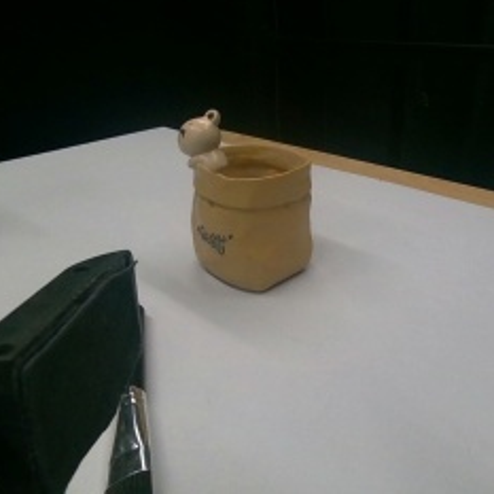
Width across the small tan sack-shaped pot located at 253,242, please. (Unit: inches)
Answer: 3.0 inches
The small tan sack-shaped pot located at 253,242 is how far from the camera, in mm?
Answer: 278 millimetres
